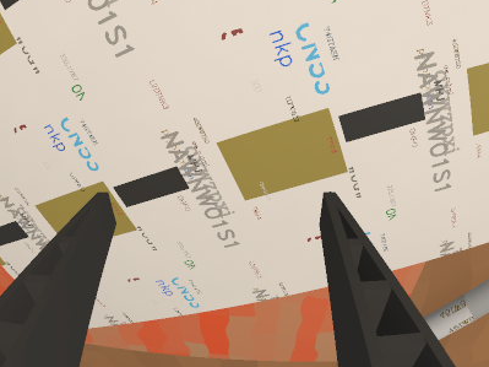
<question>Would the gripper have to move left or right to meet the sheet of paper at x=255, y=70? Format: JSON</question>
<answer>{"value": "right"}</answer>
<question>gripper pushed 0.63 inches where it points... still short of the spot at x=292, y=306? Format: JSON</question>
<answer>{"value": true}</answer>
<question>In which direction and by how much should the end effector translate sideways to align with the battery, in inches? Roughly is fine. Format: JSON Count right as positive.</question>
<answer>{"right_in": 4}</answer>
